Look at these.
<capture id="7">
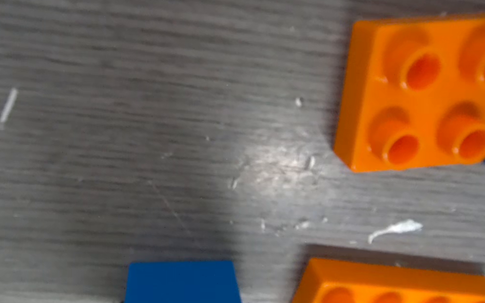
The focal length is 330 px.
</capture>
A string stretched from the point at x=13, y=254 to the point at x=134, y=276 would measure 3.4 centimeters.
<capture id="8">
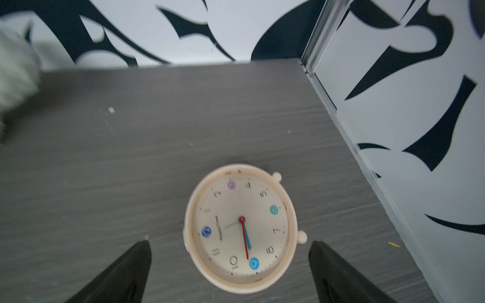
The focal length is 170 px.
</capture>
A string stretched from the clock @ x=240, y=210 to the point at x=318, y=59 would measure 41.1 centimeters.
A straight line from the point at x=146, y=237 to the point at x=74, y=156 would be 16.0 centimeters long.
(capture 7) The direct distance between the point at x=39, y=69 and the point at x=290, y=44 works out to 5.5 centimeters.
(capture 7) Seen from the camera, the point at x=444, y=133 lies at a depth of 8.1 centimeters.
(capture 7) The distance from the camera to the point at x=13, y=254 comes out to 7.9 centimeters.
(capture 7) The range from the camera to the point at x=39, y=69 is 6.3 centimeters.
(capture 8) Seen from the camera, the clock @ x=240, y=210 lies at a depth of 19.3 centimeters.
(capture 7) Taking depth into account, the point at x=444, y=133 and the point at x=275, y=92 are 3.7 centimeters apart.
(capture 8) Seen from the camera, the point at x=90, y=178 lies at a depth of 23.1 centimeters.
